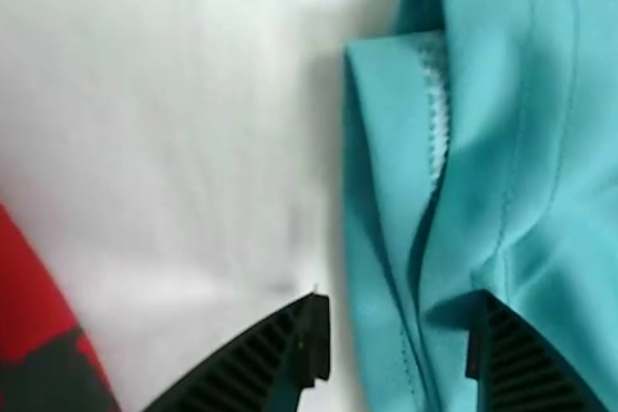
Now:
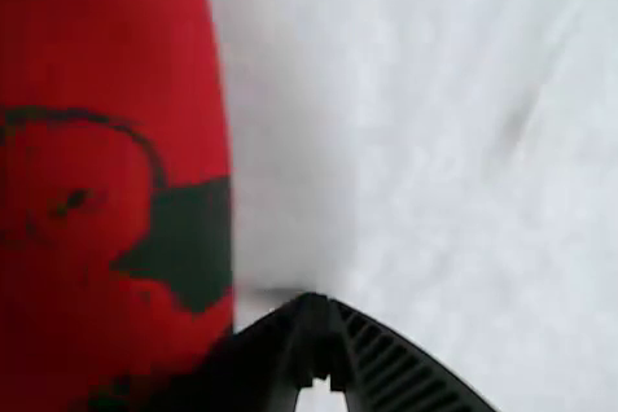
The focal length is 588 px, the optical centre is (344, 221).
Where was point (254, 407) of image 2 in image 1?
on the gripper
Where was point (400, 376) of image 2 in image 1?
on the gripper
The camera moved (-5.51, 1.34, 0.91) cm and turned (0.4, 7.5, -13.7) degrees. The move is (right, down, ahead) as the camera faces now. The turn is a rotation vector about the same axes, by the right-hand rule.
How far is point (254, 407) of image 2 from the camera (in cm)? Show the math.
Same point in image 1: it moves with the camera, so can't triangulate
Estimated depth ≈ 9.4 cm
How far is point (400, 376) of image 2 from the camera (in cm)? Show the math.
Same point in image 1: it moves with the camera, so can't triangulate
Estimated depth ≈ 10.3 cm
